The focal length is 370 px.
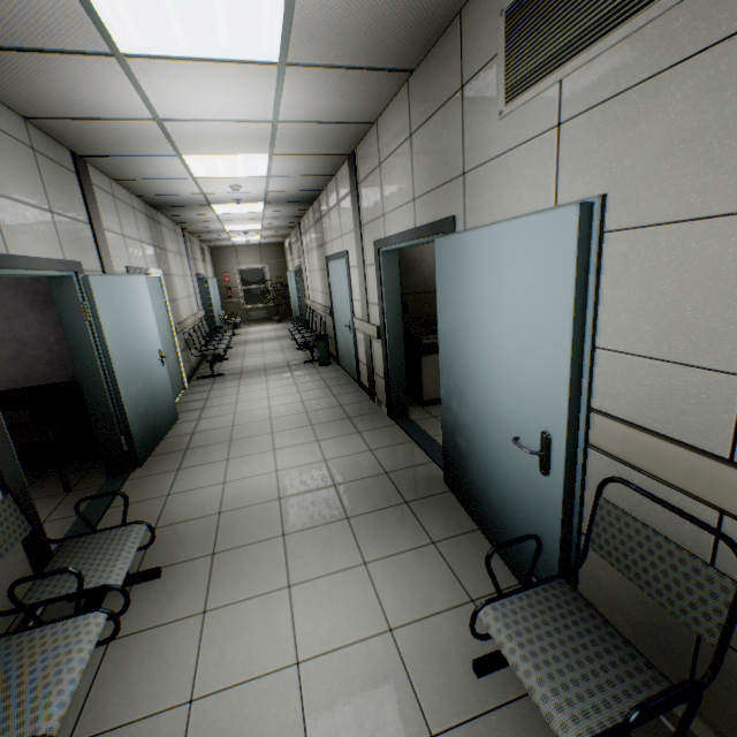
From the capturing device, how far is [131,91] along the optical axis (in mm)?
2711

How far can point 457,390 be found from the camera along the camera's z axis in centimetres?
267

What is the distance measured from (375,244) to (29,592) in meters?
3.91

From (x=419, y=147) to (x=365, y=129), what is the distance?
1274mm

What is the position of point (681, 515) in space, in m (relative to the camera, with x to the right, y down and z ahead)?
(1.10, 0.52, 1.30)

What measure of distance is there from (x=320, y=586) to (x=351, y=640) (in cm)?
42

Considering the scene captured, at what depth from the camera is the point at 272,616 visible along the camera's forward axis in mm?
2131

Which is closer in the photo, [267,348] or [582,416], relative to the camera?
[582,416]

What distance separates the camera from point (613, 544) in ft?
5.09

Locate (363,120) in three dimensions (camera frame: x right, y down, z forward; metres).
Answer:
(-0.05, -2.43, 3.62)

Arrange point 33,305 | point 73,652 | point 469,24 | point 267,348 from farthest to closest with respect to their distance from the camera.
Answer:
1. point 267,348
2. point 33,305
3. point 469,24
4. point 73,652

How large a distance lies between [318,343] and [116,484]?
4.52 metres

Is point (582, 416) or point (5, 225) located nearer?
point (582, 416)

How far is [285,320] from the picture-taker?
640 inches

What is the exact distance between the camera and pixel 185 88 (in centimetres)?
273

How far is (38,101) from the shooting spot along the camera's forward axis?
8.98ft

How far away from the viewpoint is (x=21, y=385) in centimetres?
412

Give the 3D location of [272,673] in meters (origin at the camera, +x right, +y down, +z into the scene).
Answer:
(-0.48, 1.51, 1.83)

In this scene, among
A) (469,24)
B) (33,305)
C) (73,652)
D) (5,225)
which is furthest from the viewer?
(33,305)

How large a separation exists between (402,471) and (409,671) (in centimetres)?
181

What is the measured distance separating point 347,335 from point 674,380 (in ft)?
17.8

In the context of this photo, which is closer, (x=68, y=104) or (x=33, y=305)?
(x=68, y=104)

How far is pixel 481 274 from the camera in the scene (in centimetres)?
211
